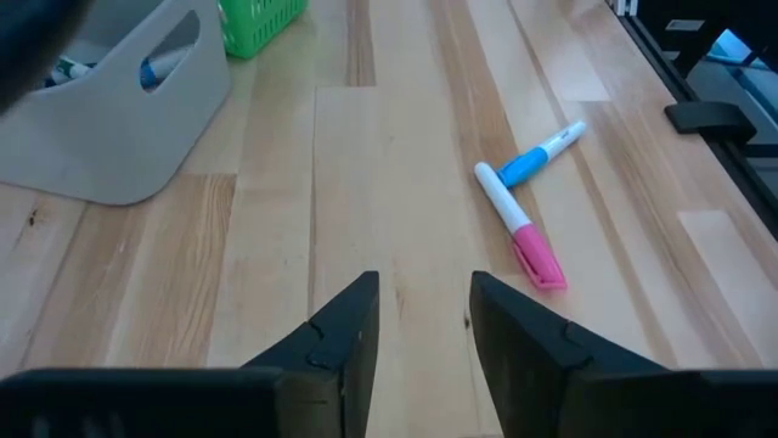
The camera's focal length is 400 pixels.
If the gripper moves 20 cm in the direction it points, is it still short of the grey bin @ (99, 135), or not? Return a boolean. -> false
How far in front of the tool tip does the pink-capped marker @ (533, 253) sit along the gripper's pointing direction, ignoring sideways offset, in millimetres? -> 91 mm along the approach axis.
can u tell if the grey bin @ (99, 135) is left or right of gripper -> That's left.
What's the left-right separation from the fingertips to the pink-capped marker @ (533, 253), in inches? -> Roughly 2.5 in right for the pink-capped marker @ (533, 253).
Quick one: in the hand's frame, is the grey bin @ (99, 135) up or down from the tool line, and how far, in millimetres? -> The up/down move of the end effector in its own frame that lines it up with the grey bin @ (99, 135) is 32 mm up.
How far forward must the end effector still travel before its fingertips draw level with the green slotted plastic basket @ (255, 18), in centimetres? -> Approx. 21.2 cm.
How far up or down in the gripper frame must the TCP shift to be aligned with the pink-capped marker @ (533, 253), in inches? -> The gripper's vertical error to the pink-capped marker @ (533, 253), expressed in its own frame, is 1.2 in down.
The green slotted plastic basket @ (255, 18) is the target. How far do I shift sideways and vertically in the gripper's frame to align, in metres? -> The alignment correction needed for the green slotted plastic basket @ (255, 18) in the end effector's frame is 0.107 m left and 0.097 m up.
